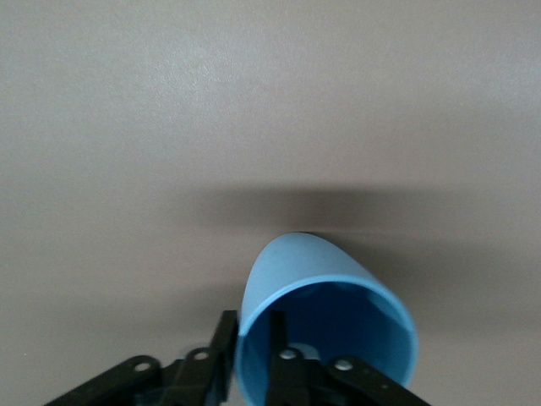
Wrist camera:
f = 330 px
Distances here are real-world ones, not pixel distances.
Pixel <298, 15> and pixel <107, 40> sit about 12 cm from each other.
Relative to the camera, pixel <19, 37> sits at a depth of 20 cm.
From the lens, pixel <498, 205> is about 24 cm away.
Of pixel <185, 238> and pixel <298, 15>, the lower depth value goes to pixel <298, 15>.
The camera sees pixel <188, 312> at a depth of 25 cm.
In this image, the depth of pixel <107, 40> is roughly 20 cm.
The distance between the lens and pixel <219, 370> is 12 cm.
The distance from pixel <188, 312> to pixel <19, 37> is 21 cm.
